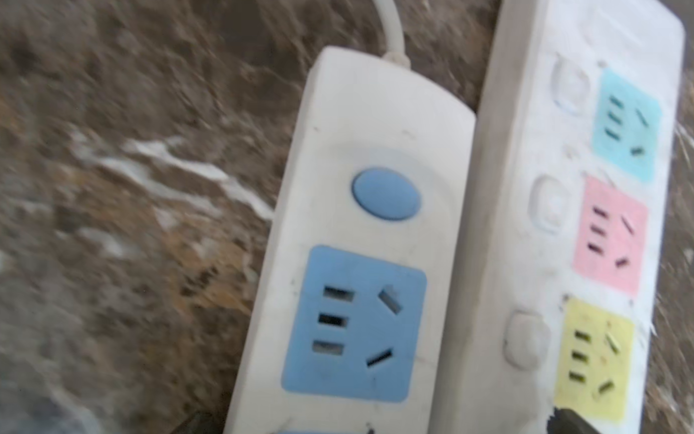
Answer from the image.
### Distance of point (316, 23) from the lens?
125 millimetres

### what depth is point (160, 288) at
101 millimetres

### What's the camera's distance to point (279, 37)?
121 millimetres

